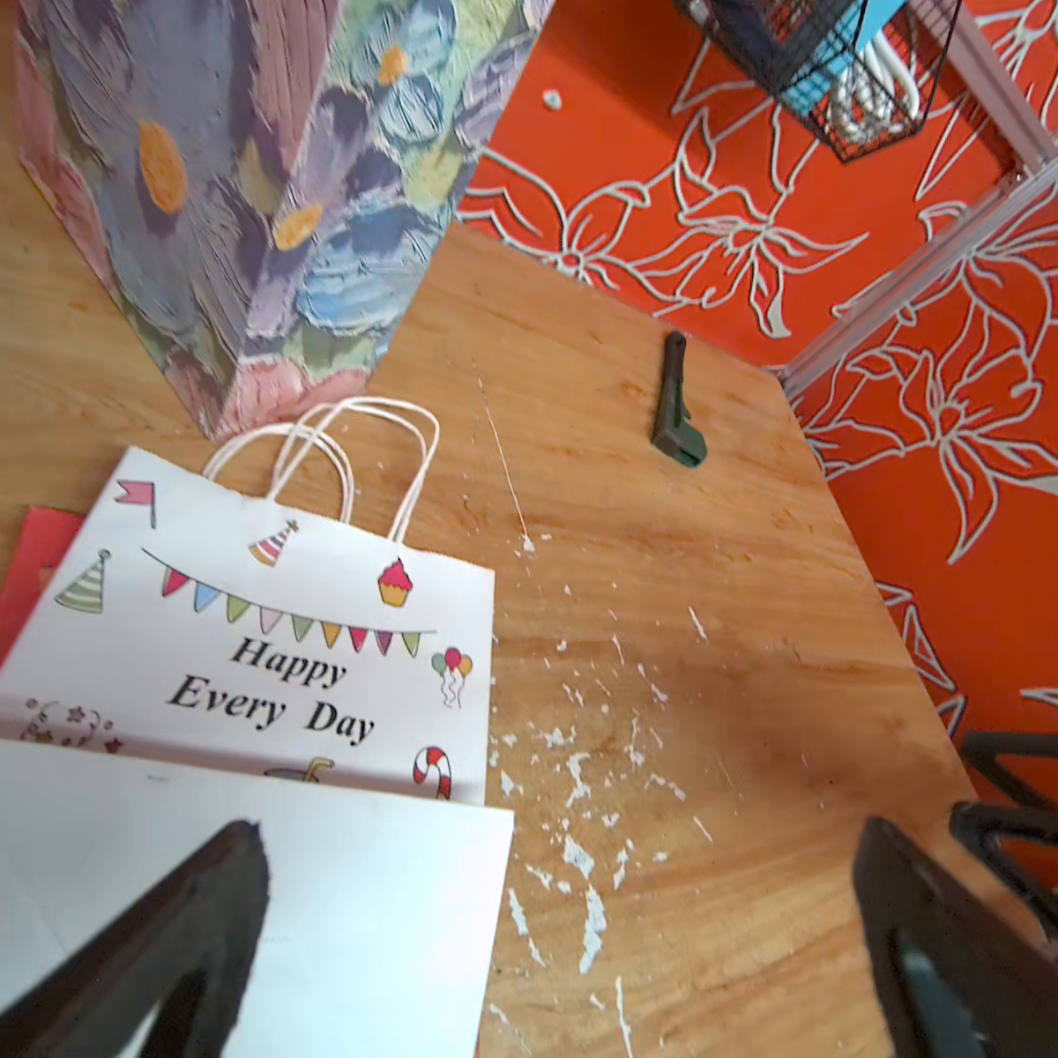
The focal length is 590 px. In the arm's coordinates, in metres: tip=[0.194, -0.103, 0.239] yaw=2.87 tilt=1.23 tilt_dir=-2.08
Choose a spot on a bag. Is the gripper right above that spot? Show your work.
Bag: pixel (242, 637)
Where the gripper would land: (245, 959)
Gap right in the image ≈ -0.042 m
Gap up in the image ≈ 0.114 m
Image right, in the arm's axes = (cos(yaw), sin(yaw)) = (cos(2.87), sin(2.87)) = (-0.963, 0.268)
Image up, in the arm's axes = (-sin(yaw), cos(yaw)) = (-0.268, -0.963)
Move = gap right × image right + gap up × image up = -0.042 × (-0.963, 0.268) + 0.114 × (-0.268, -0.963) = (0.010, -0.121) m
Target = tip + move = (0.194, -0.103) + (0.010, -0.121) = (0.204, -0.224) m
Length of the move = √(0.010² + (-0.121)²) = 0.121 m
Lined up (within 0.02 m)? 0.121 ≥ 0.02, so no
